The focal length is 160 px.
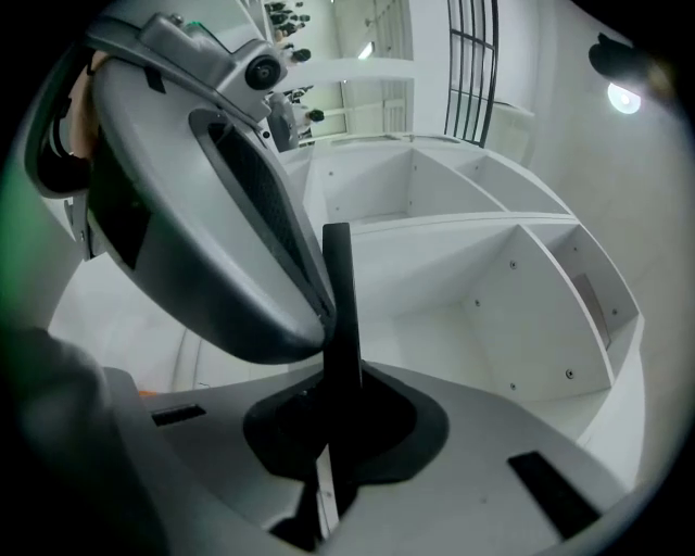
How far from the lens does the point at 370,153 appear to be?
47.1 cm

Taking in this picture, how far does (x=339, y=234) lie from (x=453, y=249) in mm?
202

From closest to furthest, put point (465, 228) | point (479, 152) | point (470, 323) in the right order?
point (465, 228) < point (470, 323) < point (479, 152)

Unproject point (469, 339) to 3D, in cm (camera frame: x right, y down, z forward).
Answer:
(27.6, 14.3, 31.9)

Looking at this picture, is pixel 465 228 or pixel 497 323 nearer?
pixel 465 228

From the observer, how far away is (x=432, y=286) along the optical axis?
0.949 ft

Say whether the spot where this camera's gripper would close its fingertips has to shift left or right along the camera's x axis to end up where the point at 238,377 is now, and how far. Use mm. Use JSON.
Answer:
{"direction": "left", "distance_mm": 259}

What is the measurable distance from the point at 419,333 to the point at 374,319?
0.361ft

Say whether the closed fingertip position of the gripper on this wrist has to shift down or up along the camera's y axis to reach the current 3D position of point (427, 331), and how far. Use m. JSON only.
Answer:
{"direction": "down", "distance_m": 0.071}

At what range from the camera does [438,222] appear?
0.628 ft

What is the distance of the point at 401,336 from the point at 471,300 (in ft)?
0.614

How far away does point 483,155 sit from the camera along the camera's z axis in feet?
1.525

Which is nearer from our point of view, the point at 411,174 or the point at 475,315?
the point at 475,315

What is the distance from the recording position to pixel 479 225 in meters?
0.191

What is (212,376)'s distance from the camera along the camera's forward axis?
30.7cm

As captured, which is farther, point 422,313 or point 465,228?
point 422,313

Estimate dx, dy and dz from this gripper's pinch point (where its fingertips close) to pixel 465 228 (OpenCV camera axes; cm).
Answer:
(16.2, -11.9, 8.4)

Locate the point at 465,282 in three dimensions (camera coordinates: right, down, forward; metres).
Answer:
(0.240, 0.011, 0.303)

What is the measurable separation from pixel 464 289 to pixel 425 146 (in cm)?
50.3

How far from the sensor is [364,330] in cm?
37.0

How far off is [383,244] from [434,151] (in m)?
0.564

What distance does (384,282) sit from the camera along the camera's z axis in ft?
0.840

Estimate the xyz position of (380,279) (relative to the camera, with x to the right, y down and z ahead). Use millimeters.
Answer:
(46, 3, 247)

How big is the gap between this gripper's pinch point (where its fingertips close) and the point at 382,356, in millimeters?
265

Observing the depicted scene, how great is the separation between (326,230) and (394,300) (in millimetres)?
250

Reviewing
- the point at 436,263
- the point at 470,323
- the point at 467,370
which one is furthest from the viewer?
the point at 470,323

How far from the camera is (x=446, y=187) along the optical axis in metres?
0.354
